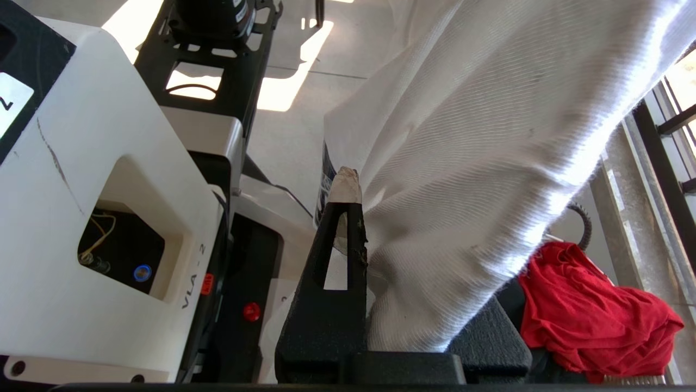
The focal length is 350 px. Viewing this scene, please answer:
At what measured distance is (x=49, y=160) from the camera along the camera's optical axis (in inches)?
5.63

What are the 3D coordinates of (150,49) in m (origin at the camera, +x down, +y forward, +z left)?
(-0.190, 0.451, 0.257)

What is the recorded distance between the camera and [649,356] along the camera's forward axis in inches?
19.42

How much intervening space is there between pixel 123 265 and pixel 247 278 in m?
0.231

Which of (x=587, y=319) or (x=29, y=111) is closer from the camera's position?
(x=29, y=111)

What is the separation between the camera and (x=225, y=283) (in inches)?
22.02

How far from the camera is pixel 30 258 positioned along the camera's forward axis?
0.464 feet

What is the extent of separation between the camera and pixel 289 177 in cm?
85.8

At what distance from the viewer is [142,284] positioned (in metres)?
0.352

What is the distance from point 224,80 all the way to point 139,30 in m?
0.837

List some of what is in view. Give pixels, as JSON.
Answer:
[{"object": "garment", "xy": [490, 136]}]

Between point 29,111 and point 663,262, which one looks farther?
point 663,262

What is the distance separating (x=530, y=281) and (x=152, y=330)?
512mm

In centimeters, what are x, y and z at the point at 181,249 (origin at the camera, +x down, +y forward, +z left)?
(4.8, 31.7, 15.2)

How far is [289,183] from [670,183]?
0.792 metres

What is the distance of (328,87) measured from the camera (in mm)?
1010

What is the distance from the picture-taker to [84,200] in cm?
16.6

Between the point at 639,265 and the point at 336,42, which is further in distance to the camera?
the point at 336,42
